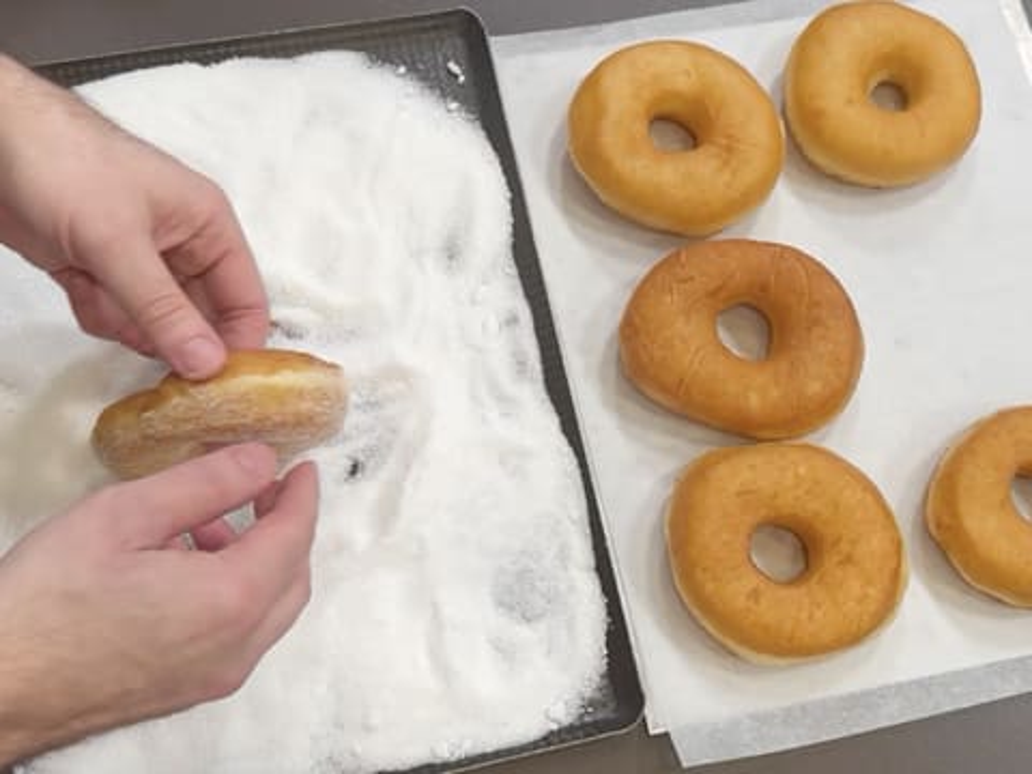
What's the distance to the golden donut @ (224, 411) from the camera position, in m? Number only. 0.614
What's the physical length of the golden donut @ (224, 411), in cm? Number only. 9.3
